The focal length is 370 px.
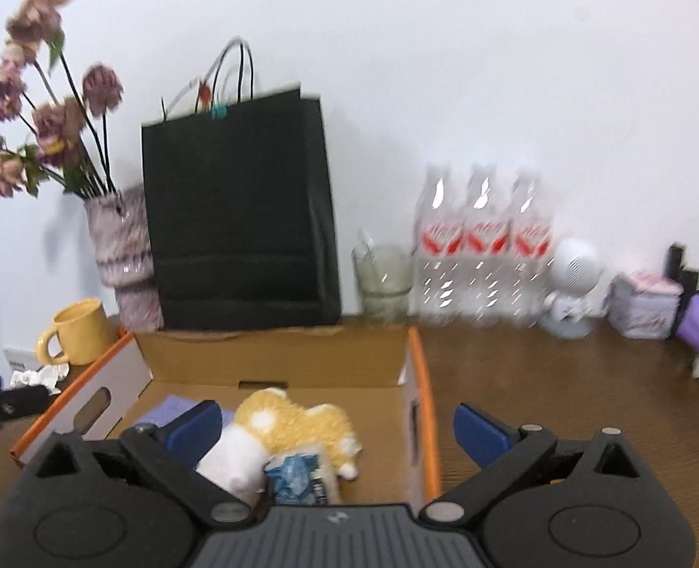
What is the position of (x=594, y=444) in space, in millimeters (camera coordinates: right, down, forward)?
(61, 38, 69)

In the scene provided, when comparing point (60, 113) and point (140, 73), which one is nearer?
point (60, 113)

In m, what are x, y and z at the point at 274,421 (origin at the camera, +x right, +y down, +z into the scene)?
(-0.057, 0.103, 0.258)

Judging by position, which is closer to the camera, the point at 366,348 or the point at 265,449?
the point at 265,449

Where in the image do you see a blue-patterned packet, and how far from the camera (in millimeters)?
[297,475], 217 millimeters

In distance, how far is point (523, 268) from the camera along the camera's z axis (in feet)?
1.518

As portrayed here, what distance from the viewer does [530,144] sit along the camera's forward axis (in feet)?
1.467

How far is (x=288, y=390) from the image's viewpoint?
0.384 meters

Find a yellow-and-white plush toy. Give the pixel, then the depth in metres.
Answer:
(289, 426), 0.255 metres

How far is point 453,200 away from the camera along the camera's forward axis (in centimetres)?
46.2

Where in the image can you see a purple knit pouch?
(169,409)

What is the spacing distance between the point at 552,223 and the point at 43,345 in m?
0.780

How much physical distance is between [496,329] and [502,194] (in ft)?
0.624

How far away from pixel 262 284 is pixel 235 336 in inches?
4.05

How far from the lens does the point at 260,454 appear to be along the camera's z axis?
239mm

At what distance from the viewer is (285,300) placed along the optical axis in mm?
460

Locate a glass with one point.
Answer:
[383, 283]

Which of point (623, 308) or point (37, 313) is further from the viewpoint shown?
point (37, 313)

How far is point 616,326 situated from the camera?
0.460 m

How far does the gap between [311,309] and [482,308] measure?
0.246 m

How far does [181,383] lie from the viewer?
0.400 metres
